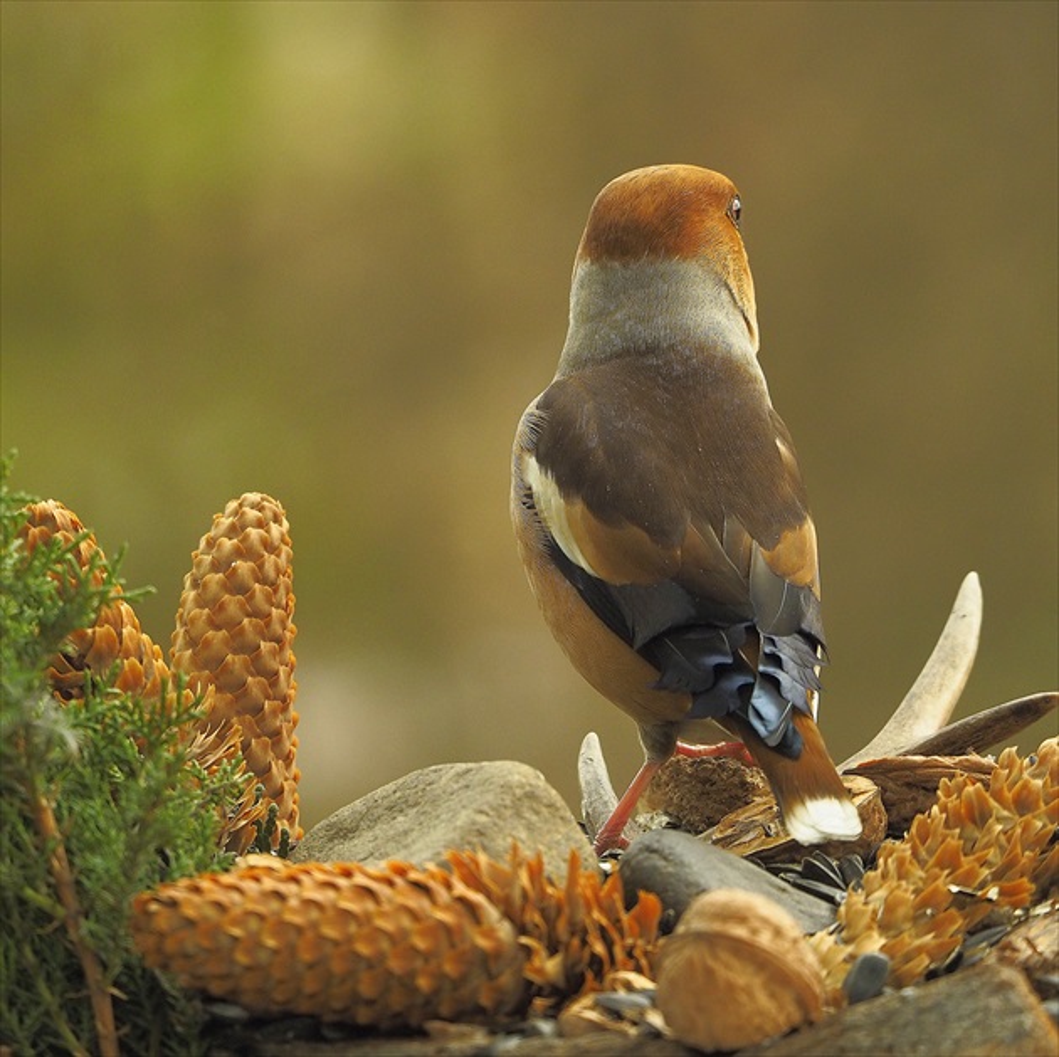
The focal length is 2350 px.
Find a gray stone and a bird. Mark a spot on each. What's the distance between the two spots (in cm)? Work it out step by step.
Gray stone: at (451, 820), depth: about 51.4 cm
Bird: at (678, 503), depth: about 59.4 cm
Gap across the image: about 8.9 cm
Depth gap = 59.4 - 51.4 = 8.0 cm
Total distance = sqrt(gap across the image^2 + depth gap^2) = sqrt(8.9^2 + 8.0^2) = 12.0 cm
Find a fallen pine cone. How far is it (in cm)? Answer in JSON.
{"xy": [395, 935], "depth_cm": 46.3}
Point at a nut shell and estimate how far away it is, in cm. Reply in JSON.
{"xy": [737, 973], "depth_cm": 44.8}
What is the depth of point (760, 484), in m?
0.612
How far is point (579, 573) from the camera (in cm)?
60.1
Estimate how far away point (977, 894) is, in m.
0.510
